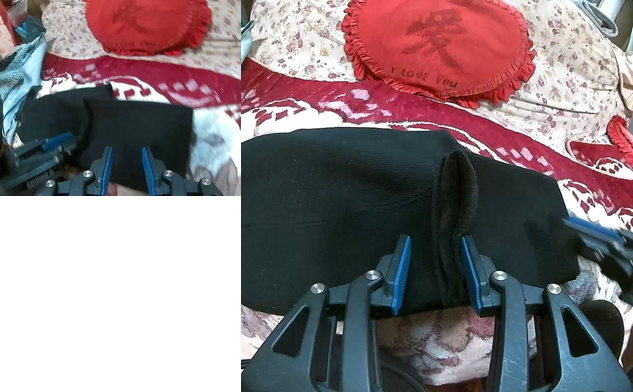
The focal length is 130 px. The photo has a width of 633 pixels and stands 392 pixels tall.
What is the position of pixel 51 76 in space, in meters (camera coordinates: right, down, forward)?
(-0.278, -0.096, 0.460)

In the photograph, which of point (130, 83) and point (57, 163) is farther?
point (130, 83)

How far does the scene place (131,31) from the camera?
0.35 m

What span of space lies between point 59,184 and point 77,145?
0.10 meters

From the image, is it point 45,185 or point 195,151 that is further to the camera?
point 195,151

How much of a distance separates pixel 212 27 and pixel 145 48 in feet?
0.81

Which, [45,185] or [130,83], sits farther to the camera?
[130,83]

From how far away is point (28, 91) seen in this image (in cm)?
41.9

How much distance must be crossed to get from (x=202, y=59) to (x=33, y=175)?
0.47 m

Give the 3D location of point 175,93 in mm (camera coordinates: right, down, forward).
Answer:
(99, -10, 213)

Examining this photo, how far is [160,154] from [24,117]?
1.229 feet

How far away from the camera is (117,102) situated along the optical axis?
0.19m

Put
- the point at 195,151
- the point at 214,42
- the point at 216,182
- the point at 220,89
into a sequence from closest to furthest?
the point at 216,182 → the point at 195,151 → the point at 220,89 → the point at 214,42

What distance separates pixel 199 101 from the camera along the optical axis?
0.604 ft

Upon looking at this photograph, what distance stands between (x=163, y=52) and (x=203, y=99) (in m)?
0.25

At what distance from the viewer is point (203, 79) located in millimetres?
215

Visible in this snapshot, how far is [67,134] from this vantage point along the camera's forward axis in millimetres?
195

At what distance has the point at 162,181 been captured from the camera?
0.07 m

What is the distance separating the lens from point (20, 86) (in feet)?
1.33

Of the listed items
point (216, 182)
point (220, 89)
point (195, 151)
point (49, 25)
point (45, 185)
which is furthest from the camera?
point (49, 25)

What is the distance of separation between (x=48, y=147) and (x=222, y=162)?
10.07 inches

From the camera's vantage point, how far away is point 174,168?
128mm

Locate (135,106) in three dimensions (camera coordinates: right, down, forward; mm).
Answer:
(22, 12, 182)
